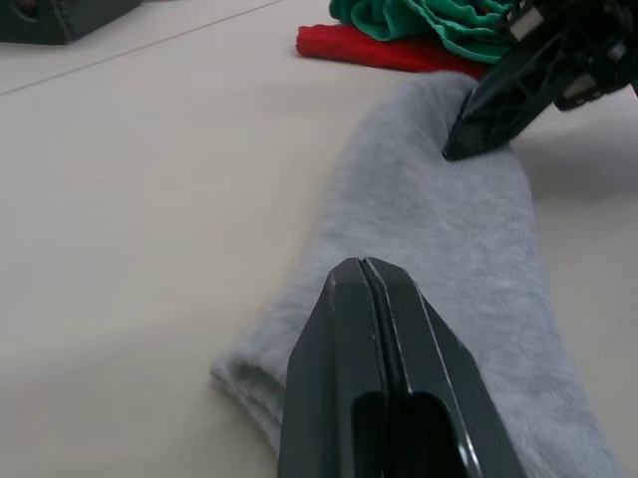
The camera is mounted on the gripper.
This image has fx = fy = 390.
The 3D distance between the surface at column 479, row 50 and the surface at column 363, row 215 comes to 0.229 m.
The 3D distance between the surface at column 339, row 194 and the surface at column 497, row 248 comes to 0.059 m.
The 3D distance between the surface at column 594, row 83 and the surface at column 448, row 44 comes to 0.140 m.
The estimated depth of the surface at column 363, row 215 from the camera is 0.142 m.
